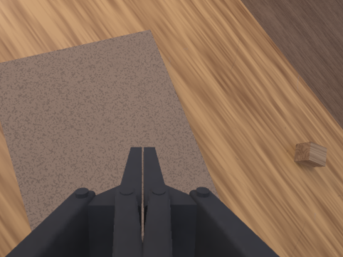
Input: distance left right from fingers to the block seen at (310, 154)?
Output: Right: 19 centimeters.
